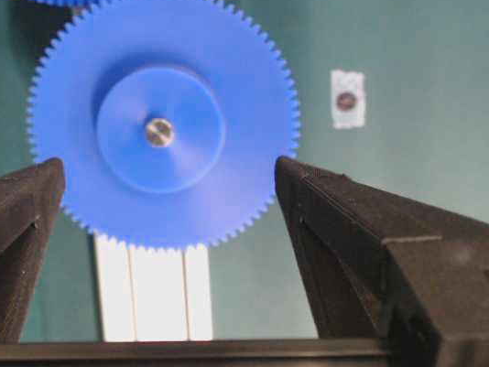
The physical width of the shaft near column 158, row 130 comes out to 1.2 cm.
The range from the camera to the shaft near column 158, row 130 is 24.6 cm.
